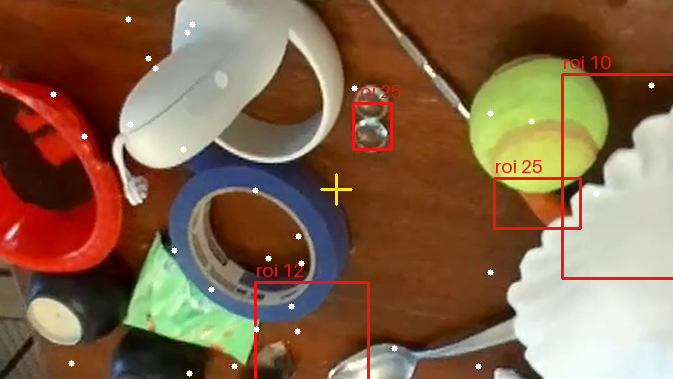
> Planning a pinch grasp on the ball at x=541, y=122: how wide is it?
63 millimetres
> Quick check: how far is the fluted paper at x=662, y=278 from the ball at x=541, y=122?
111 millimetres
